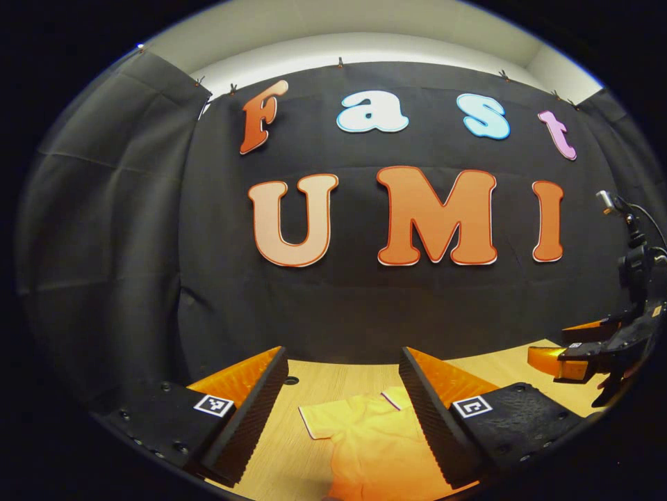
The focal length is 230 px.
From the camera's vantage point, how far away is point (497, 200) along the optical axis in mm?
523

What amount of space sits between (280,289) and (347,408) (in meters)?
0.460

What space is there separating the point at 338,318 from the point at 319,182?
0.485 metres

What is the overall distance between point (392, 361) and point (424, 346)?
123 millimetres

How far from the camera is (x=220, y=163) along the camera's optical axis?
0.724 m

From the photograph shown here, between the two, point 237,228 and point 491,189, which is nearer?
point 491,189

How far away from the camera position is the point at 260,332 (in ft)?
2.327

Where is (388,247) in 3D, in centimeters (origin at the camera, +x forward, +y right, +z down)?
(61.5, 15.6, -1.0)

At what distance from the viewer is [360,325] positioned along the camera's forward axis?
66.3 cm

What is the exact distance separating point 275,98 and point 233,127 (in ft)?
0.730

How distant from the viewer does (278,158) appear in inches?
27.13

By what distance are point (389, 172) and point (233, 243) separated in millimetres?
569

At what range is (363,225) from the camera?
63.9cm

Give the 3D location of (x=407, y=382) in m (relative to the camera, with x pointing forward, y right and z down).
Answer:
(0.117, 0.048, 0.099)

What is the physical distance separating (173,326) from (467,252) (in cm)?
99.7

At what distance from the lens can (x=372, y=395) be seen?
477mm

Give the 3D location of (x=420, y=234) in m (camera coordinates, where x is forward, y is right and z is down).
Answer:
(0.591, 0.243, -0.053)

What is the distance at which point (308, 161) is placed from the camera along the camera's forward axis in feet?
2.186

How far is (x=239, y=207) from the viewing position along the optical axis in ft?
2.372

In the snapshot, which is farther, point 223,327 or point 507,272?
point 223,327

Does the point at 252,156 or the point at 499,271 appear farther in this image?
the point at 252,156
